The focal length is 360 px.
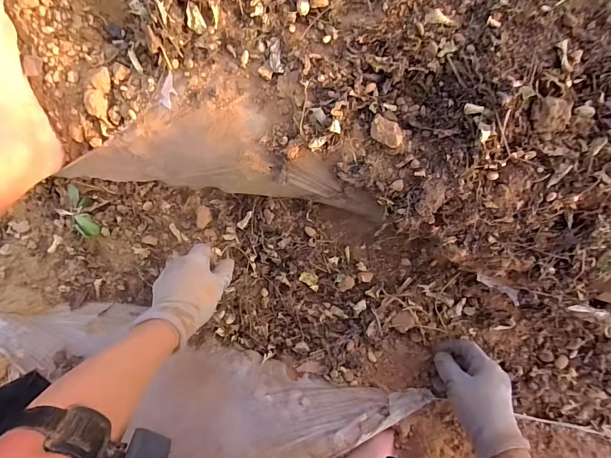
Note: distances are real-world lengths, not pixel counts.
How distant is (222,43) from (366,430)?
49.8 cm

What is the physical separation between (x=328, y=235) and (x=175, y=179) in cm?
22.5

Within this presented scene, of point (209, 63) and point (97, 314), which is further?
point (97, 314)

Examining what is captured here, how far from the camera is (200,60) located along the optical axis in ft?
1.253

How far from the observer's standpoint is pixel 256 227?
1.697 feet

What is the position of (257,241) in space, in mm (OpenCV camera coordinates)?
(-71, 19, 523)

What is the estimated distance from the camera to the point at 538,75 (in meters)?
0.328

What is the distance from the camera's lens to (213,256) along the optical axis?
20.06 inches

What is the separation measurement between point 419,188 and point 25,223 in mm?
629

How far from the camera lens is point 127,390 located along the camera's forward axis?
1.092 feet

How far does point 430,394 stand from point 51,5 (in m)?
0.678

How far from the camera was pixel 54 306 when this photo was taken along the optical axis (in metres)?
0.579

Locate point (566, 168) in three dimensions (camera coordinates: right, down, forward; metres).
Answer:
(0.248, -0.058, 0.348)

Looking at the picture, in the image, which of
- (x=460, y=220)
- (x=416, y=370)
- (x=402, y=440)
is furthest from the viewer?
(x=416, y=370)

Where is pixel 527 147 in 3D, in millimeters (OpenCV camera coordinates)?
(215, -79, 354)

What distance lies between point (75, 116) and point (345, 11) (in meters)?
0.334

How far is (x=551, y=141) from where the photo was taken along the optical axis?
353 mm

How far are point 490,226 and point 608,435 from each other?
40.6 cm

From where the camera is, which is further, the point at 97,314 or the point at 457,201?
the point at 97,314

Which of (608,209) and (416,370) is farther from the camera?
(416,370)

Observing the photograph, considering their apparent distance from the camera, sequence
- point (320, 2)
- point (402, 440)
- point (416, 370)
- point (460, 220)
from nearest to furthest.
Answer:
1. point (320, 2)
2. point (460, 220)
3. point (402, 440)
4. point (416, 370)

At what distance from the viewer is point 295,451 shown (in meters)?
0.460

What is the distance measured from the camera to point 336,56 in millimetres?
362
